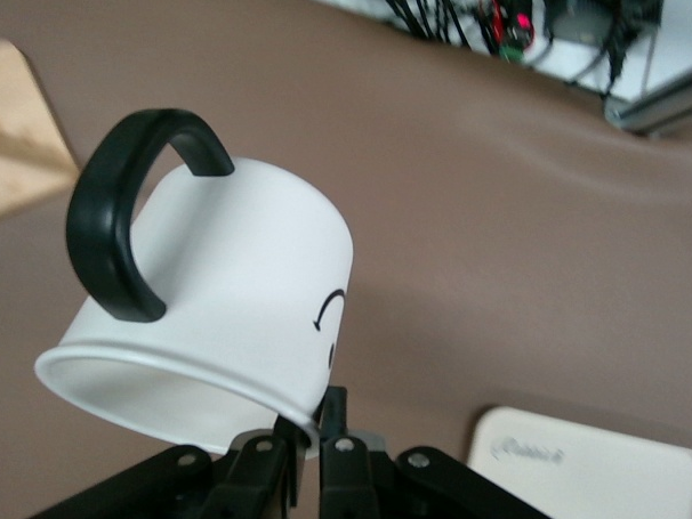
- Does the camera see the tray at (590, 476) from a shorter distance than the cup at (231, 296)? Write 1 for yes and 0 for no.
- 0
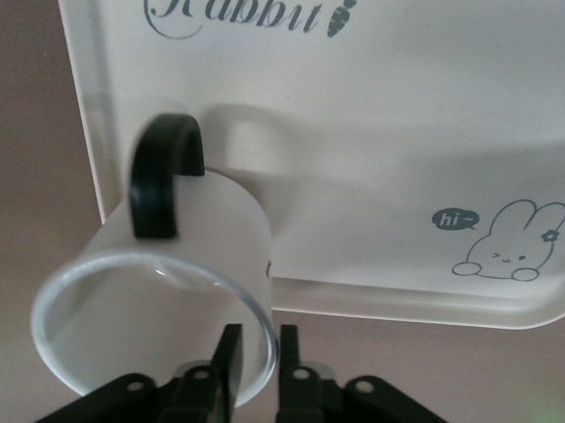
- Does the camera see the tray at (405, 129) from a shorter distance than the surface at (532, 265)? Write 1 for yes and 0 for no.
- 1
